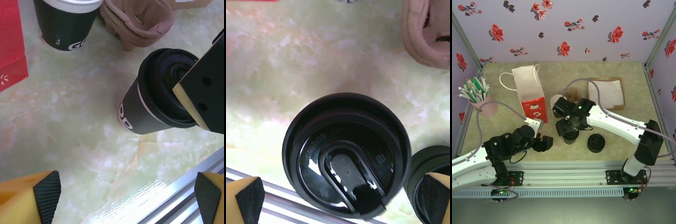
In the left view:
Q1. In this wrist-cam shot, should you move up or down to point straight at the lidless cup at 69,23?
A1. up

Q2. Give me the side offset to the coffee cup at 149,110, measured from the fingertips.
A2. right: 2.1 centimeters

Q3. The lidless cup at 69,23, left or right of the fingertips, and how much?
A3. left: 6.8 centimeters

Q4. The coffee cup at 149,110 — how far ahead of the fingertips along the approach axis?
A4. roughly 8.9 centimeters

